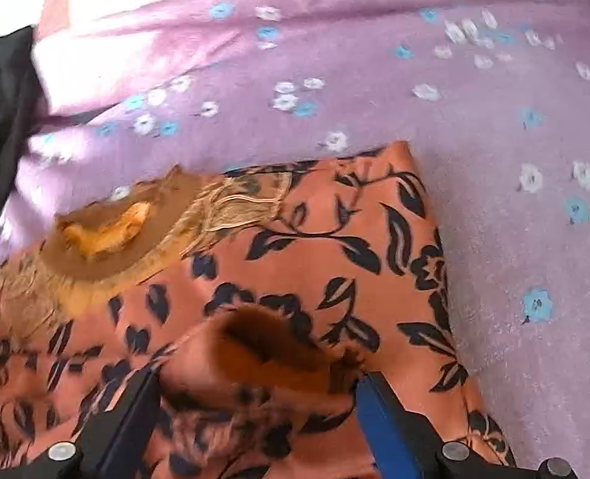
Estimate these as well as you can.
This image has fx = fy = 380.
Operator: For this image, determine the depth of the spot at pixel 501,27. In metres, please.
Robot: 0.346 metres
Operator: How far does the spot at pixel 441,360 lie from the point of view of this shot in metres?
Robot: 0.159 metres
Operator: What is the true 3D distance from the spot at pixel 444,43 to the spot at pixel 273,151 in metres?
Robot: 0.235 metres
Operator: Say how far the spot at pixel 441,360 is from the spot at pixel 544,331. In metres, please.
Robot: 0.085 metres
Operator: Measured from the camera, is the spot at pixel 444,43 farther than the spot at pixel 426,297? Yes or no?
Robot: yes
